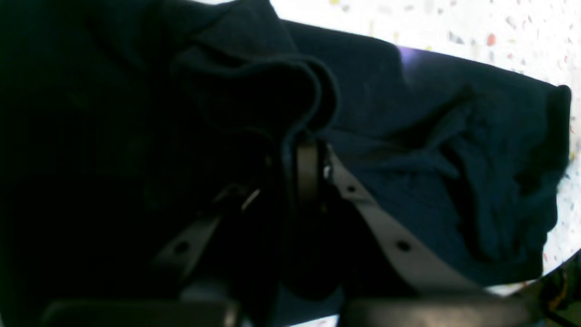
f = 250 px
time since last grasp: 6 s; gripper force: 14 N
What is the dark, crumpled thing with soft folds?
It is a piece of dark fabric, possibly a garment.
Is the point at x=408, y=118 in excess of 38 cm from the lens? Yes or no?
No
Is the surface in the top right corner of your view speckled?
Yes, it is.
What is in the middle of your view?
Bunched-up dark cloth
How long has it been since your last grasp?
6 seconds
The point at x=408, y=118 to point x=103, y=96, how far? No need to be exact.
Approx. 17 cm
